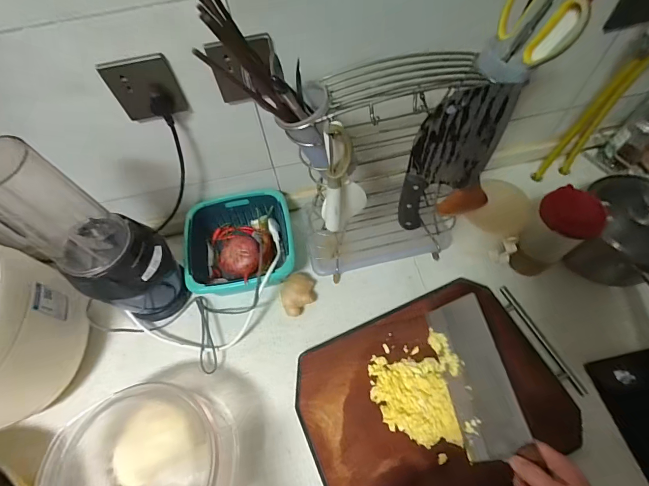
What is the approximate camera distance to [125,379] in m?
0.635

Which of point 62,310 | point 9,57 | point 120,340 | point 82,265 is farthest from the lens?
point 120,340

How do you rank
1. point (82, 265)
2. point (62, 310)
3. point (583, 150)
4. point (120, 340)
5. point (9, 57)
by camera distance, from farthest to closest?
1. point (583, 150)
2. point (120, 340)
3. point (62, 310)
4. point (82, 265)
5. point (9, 57)

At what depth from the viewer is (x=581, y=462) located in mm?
532

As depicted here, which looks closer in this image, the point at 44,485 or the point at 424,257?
the point at 44,485

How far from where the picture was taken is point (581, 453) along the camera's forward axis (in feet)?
1.746

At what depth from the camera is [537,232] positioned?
56.3 cm

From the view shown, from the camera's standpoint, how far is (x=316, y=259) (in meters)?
0.660

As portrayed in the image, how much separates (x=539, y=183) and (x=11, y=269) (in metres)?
0.965

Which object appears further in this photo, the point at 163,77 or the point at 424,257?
the point at 424,257

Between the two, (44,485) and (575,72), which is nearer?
(44,485)

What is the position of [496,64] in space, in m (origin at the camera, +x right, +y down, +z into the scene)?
(0.187, -0.195, 0.376)

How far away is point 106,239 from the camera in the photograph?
21.34 inches

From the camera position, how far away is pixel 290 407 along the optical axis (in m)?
0.555

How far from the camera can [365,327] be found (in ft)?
2.018

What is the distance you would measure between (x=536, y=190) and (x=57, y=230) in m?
0.889

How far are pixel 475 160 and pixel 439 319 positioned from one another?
24.7 centimetres

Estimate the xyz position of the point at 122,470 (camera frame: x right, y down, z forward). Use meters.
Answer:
(-0.291, 0.329, 0.498)

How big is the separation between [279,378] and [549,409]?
442mm

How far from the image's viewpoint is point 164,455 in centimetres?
48.0

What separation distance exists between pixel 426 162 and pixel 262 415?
0.464m

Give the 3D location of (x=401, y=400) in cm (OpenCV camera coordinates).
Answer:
(11.9, 24.3, 53.2)

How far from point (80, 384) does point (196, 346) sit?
21.5 centimetres
